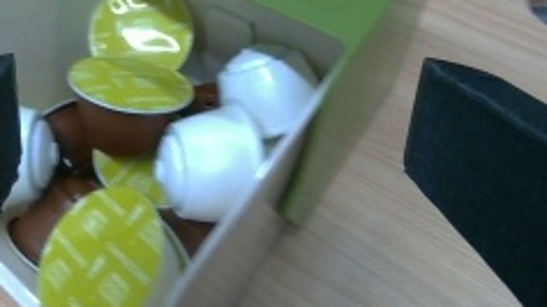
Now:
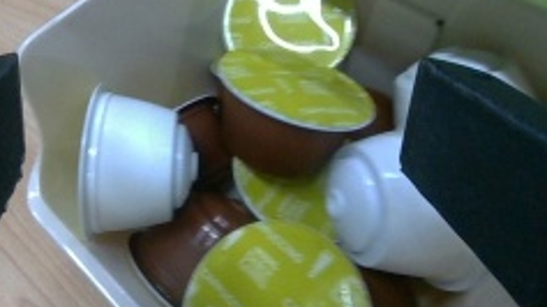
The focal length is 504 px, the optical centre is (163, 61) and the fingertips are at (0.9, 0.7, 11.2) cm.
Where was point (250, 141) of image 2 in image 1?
[97, 130]
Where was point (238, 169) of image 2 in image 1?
[97, 155]
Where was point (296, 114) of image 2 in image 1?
[122, 103]
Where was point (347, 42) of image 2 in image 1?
[187, 46]
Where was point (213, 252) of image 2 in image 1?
[64, 218]
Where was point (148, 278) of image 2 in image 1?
[22, 250]
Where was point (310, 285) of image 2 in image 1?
[126, 230]
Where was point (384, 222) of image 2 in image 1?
[186, 180]
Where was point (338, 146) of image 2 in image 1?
[164, 126]
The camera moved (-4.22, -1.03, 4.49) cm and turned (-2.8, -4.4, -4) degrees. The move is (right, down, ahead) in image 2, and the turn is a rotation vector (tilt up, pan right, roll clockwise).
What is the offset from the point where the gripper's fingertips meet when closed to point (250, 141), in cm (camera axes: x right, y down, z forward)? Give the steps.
Match in image 1: (97, 130)
Lens distortion: small
With the camera's turn undone = (97, 130) rotated by (2.8, 4.4, 4) degrees = (133, 101)
Disparity in x = 133 − 250 = -117 px
Pixels from centre = 133 − 163 = -30 px
Depth = (focal length × move right − pixels from centre × move ahead) ÷ disparity = (504 × (-4.22) − (-30) × 4.49) ÷ (-117) = (-2126.88 − (-134.7)) ÷ (-117) = -1992.18 ÷ (-117) = 17.0 cm
Right of the camera = (x − centre x) × depth ÷ focal length = (250 − 163) × 17.0 ÷ 504 = 2.9 cm
Down from the camera = (y − centre y) × depth ÷ focal length = (141 − 61) × 17.0 ÷ 504 = 2.7 cm
Offset = (right, down, depth) − fingertips = (2.9, 2.7, 17.0) − (0.9, 0.7, 11.2) = (2.0, 2.0, 5.8) cm
Between the fingers? no
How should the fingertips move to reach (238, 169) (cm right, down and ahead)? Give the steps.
Match in image 1: (97, 155)
Lens distortion: small
With the camera's turn undone = (97, 155) rotated by (2.8, 4.4, 4) degrees = (131, 126)
Disparity in x = 131 − 238 = -107 px
Pixels from centre = 131 − 163 = -32 px
Depth = (focal length × move right − pixels from centre × move ahead) ÷ disparity = (504 × (-4.22) − (-32) × 4.49) ÷ (-107) = (-2126.88 − (-143.68)) ÷ (-107) = -1983.2 ÷ (-107) = 18.5 cm
Right of the camera = (x − centre x) × depth ÷ focal length = (238 − 163) × 18.5 ÷ 504 = 2.8 cm
Down from the camera = (y − centre y) × depth ÷ focal length = (169 − 61) × 18.5 ÷ 504 = 4.0 cm
Offset = (right, down, depth) − fingertips = (2.8, 4.0, 18.5) − (0.9, 0.7, 11.2) = (1.9, 3.3, 7.3) cm
Between the fingers? no
